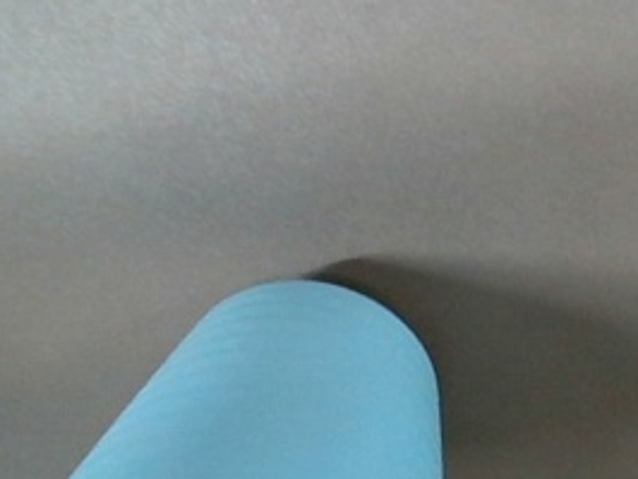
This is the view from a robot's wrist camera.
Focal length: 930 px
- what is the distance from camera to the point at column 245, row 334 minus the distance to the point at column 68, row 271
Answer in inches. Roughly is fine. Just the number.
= -2
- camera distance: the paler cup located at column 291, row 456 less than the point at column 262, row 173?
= Yes.
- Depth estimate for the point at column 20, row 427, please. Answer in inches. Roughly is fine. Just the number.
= 10
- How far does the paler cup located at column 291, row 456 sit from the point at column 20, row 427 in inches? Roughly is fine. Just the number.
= 5
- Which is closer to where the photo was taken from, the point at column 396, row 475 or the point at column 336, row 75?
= point at column 396, row 475
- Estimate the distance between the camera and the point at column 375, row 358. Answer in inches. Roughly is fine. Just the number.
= 7
